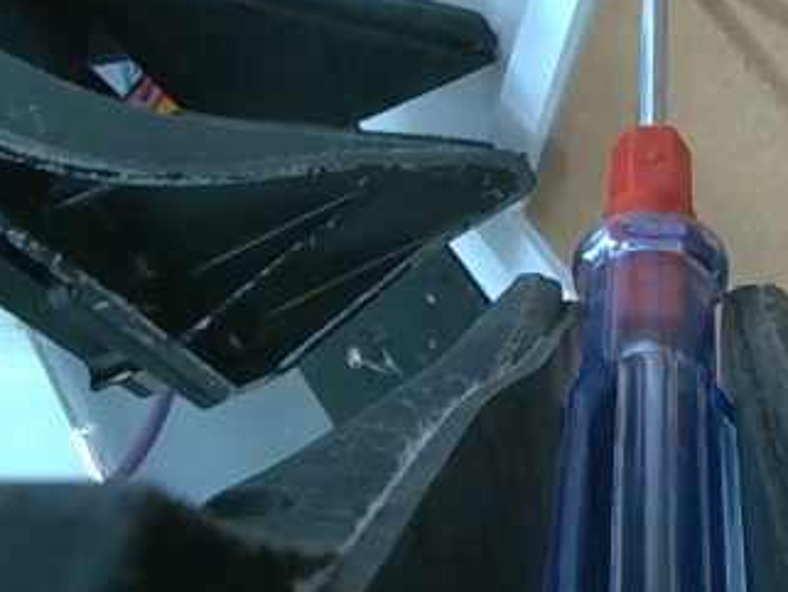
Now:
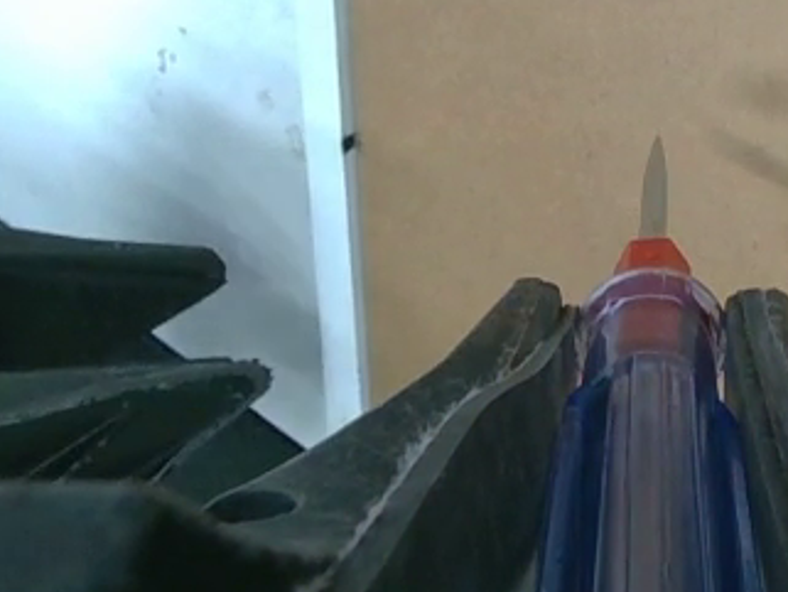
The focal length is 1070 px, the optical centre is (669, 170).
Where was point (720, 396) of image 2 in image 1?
moved
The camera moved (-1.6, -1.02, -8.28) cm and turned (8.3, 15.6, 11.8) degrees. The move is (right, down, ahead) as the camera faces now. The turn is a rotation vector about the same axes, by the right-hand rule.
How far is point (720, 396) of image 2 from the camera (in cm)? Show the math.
Match in image 1: it moved, so can't triangulate
Depth: about 12.4 cm
